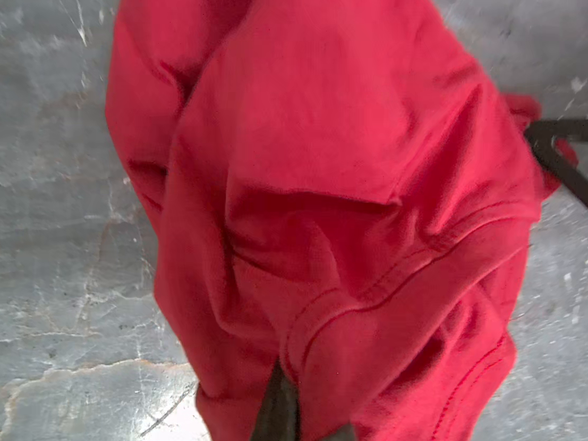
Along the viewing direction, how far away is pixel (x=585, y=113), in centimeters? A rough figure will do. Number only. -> 24
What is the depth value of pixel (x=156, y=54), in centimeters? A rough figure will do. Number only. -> 14
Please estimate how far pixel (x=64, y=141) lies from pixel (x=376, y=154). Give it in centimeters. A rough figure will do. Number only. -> 14
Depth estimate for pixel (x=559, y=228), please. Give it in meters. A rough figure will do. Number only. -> 0.24
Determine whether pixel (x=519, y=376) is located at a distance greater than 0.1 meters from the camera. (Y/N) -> Y.
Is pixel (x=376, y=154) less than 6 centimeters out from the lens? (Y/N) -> N.
